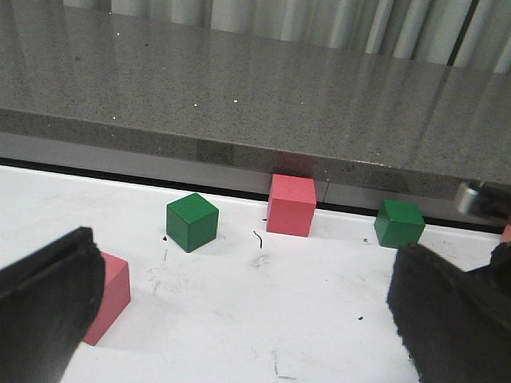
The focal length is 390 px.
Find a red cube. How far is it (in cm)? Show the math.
Pixel: (291, 203)
Opposite edges: (287, 234), (296, 177)
Apparent size = √((296 - 287)² + (234 - 177)²) = 58 px
Real size ≈ 8.0 cm
Distance from the camera = focal length · real size / apparent size = 390 · 8.0 / 58 = 53.8 cm
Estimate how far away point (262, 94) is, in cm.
71.8
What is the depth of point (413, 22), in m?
1.048
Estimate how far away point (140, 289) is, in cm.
43.6
